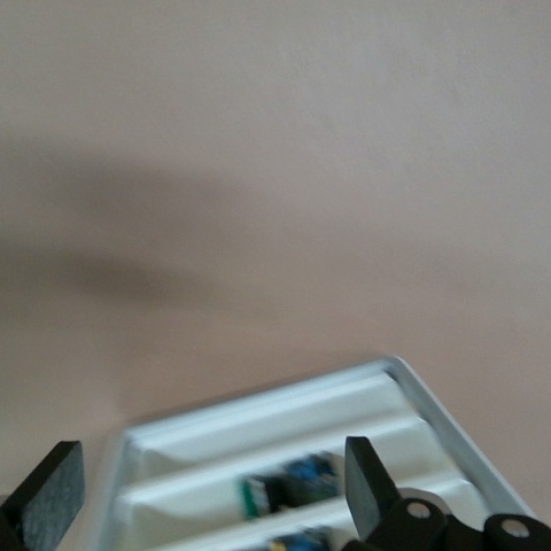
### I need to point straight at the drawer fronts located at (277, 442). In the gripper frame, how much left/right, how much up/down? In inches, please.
It's 1.5 in to the right and 3.9 in down in the gripper's frame.

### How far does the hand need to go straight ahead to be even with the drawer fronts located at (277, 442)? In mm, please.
About 217 mm along the axis.

